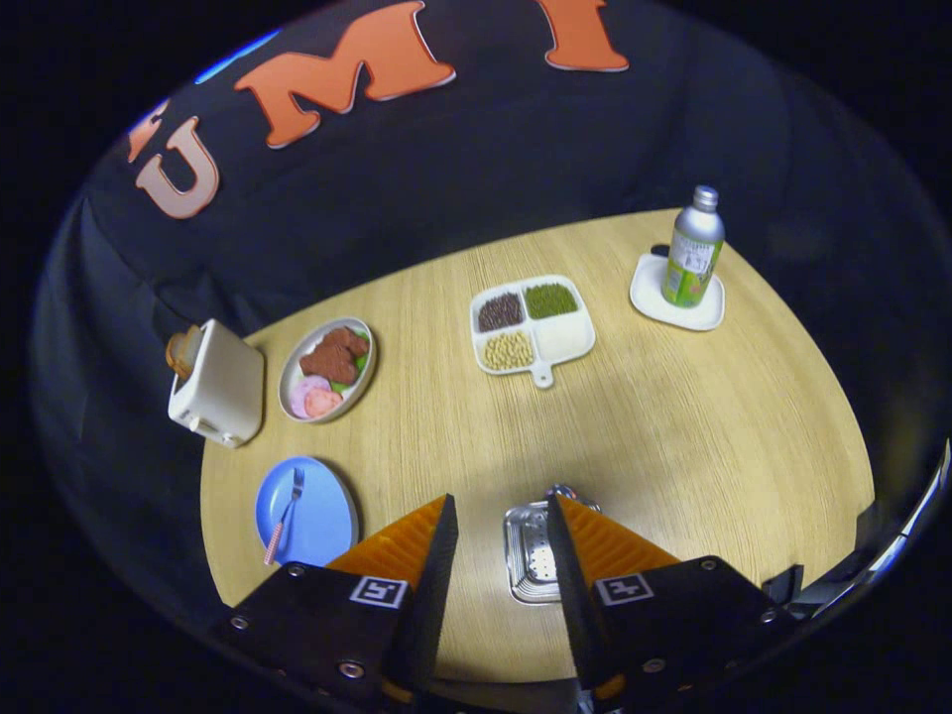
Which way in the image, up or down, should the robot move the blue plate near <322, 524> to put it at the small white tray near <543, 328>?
up

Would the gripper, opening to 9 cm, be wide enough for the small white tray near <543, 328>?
no

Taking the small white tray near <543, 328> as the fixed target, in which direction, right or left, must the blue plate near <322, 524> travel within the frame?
right

